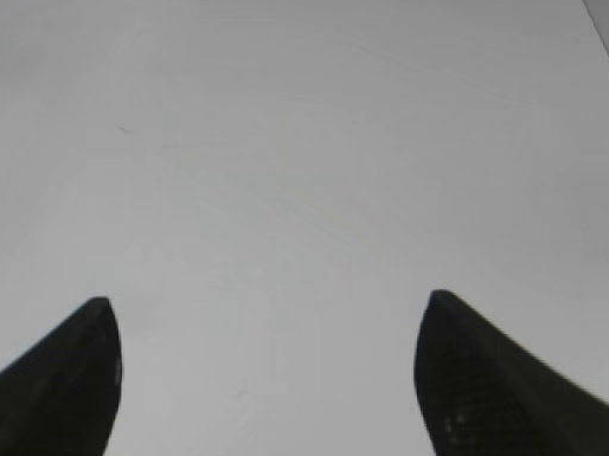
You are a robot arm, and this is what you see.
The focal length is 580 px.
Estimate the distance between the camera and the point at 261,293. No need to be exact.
36 cm.
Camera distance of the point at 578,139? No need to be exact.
46 cm.
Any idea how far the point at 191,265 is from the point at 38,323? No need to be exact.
10 cm.
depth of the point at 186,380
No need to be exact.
33 cm.
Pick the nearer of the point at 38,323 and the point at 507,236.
The point at 38,323.
